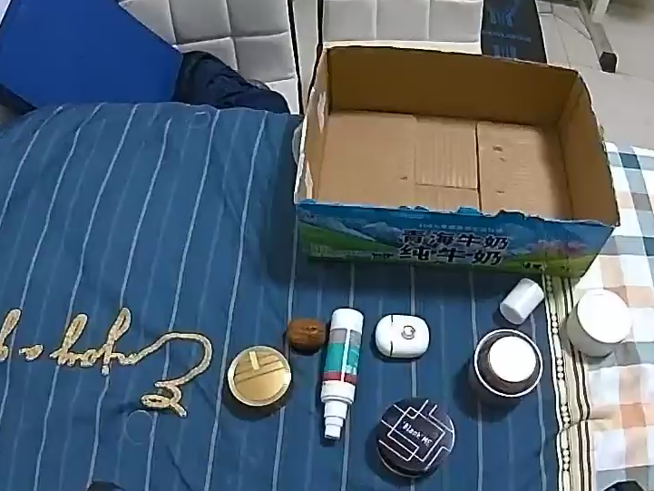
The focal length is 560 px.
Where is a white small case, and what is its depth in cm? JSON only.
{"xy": [401, 334], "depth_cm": 57.6}
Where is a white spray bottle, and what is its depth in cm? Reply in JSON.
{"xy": [339, 372], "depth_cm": 54.9}
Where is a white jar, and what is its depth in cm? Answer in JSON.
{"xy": [601, 322], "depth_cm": 56.8}
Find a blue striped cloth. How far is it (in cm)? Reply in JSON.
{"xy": [69, 268], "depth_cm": 60.5}
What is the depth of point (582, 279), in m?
0.625
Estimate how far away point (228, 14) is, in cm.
103.5
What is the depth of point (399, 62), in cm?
64.9
